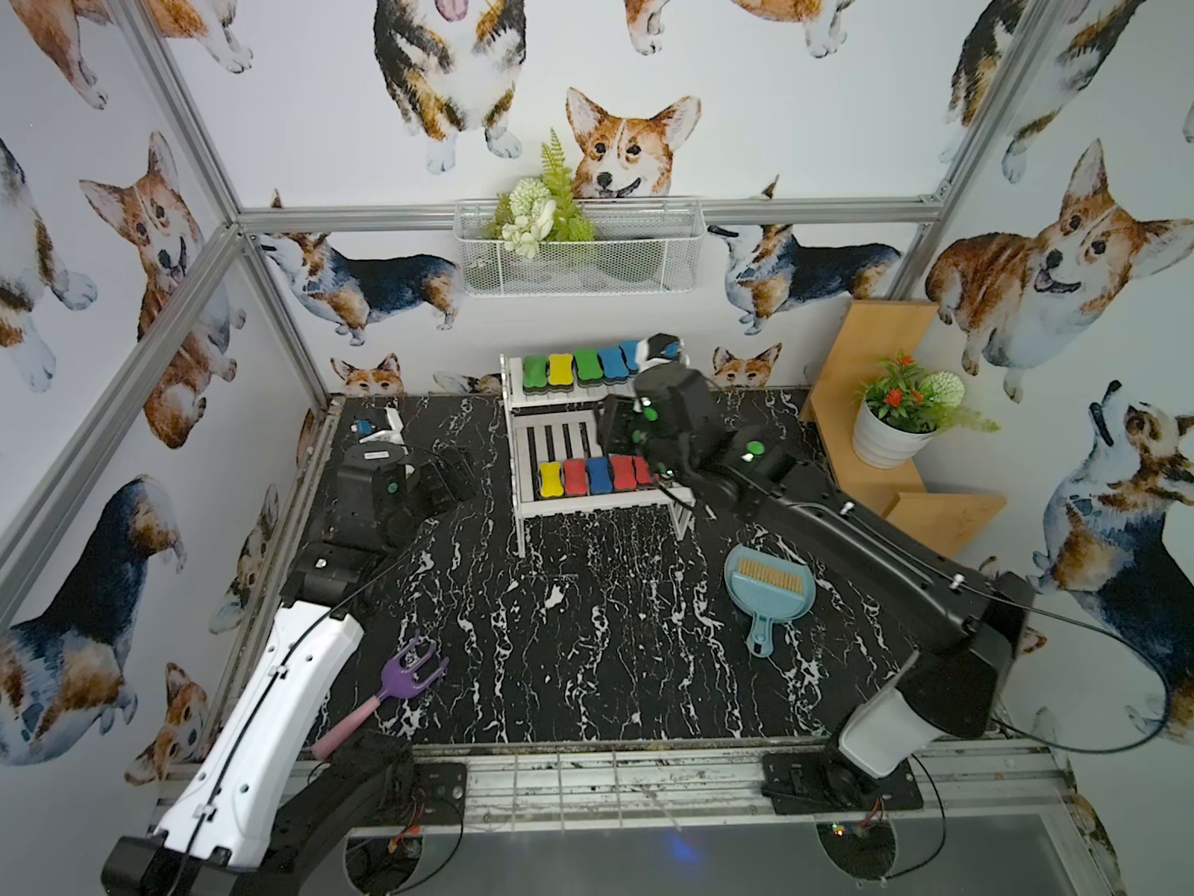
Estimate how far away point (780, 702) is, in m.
0.833
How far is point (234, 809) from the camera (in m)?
0.389
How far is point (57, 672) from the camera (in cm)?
60.4
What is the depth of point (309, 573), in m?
0.498
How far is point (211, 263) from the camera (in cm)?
84.9
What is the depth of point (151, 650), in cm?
70.4
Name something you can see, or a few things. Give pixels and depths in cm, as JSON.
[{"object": "purple pink garden fork", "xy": [400, 679], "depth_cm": 85.2}, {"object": "artificial fern and flowers", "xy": [534, 213], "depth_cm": 80.5}]
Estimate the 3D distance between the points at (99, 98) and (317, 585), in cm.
68.0
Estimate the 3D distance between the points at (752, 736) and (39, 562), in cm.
88.0
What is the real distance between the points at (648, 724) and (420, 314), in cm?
83.7
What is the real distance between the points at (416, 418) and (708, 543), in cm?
65.7
